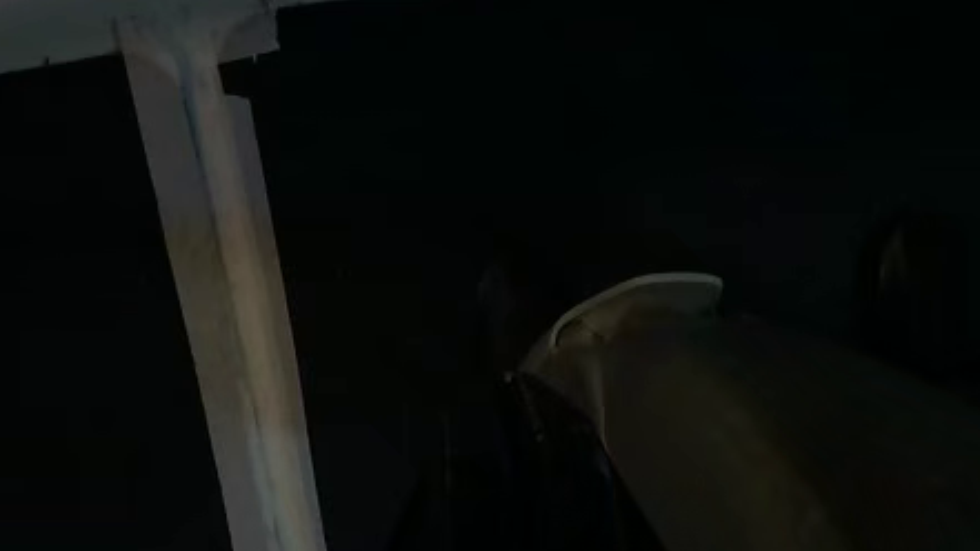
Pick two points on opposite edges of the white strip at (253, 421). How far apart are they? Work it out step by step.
Physical span: about 6.2 cm
Endpoints: (209, 431), (302, 411)
Span in pixels = sqrt((302 - 209)^2 + (431 - 411)^2) = 95 px
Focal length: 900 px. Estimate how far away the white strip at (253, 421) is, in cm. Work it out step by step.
Depth = focal length * physical span / span in pixels = 900 * 6.2 / 95 = 58.7 cm
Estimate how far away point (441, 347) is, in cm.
58.3
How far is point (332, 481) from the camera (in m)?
0.59
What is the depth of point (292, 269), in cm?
57.5
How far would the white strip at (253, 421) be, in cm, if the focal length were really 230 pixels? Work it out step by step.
Depth = focal length * physical span / span in pixels = 230 * 6.2 / 95 = 15.0 cm
